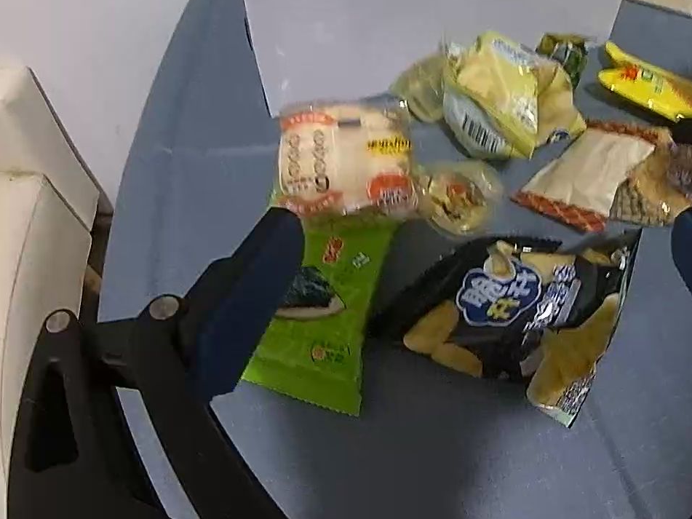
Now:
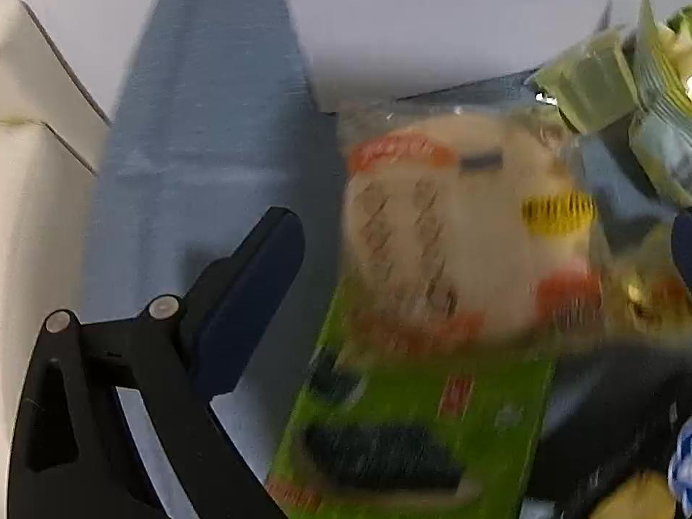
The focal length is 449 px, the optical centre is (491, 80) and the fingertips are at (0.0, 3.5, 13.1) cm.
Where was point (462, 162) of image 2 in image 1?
[339, 123]
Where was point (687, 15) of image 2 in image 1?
[476, 41]
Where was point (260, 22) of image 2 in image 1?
[237, 67]
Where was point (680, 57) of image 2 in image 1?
[467, 62]
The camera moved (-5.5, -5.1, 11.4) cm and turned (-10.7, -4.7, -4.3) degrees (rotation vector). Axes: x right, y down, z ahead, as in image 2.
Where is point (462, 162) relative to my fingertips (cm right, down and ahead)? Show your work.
Same point in image 1: (339, 123)
Lens distortion: small
Without the rotation = (339, 123) rotated by (10.7, 4.7, 4.3) degrees = (379, 29)
Disparity in y = 29 - 162 = -133 px
Pixels from centre = 29 - 80 = -51 px
Depth = (focal length · move down - pixels from centre · move ahead) / disparity = (449 · (-5.1) - (-51) · 11.4) / (-133) = (-2289.9 - (-581.4)) / (-133) = -1708.5 / (-133) = 12.8 cm
Right of the camera = (x - centre x) · depth / focal length = (462 - 491) · 12.8 / 449 = -0.8 cm
Down from the camera = (y - centre y) · depth / focal length = (162 - 80) · 12.8 / 449 = 2.3 cm
From the fingertips = (right, down, depth) - fingertips = (-0.8, 2.3, 12.8) - (0.0, 3.5, 13.1) = (-0.8, -1.2, -0.3) cm
If I closed now, would that point be between the fingertips? maybe
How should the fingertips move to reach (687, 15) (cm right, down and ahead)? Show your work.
Same point in image 1: (476, 41)
Lens distortion: too large to triangulate
Estimated depth ≈ 15.1 cm
Right of the camera ≈ 7.2 cm
Down from the camera ≈ -2.4 cm
From the fingertips = (right, down, depth) - fingertips = (7.2, -2.4, 15.1) - (0.0, 3.5, 13.1) = (7.2, -5.9, 2.0) cm
If I closed now, would that point be between the fingertips? no
